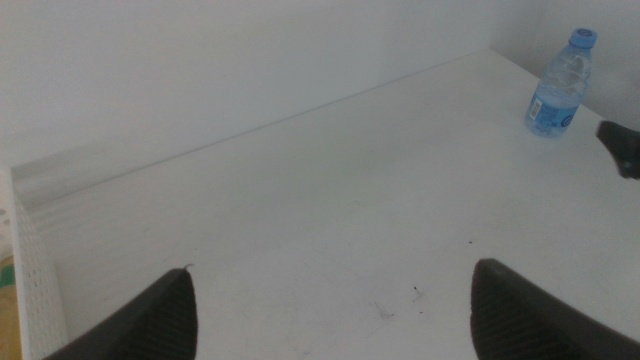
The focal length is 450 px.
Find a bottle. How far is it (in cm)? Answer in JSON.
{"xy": [560, 85], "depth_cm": 63.5}
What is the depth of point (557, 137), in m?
0.705
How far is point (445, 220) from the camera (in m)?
0.598
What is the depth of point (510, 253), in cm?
55.7
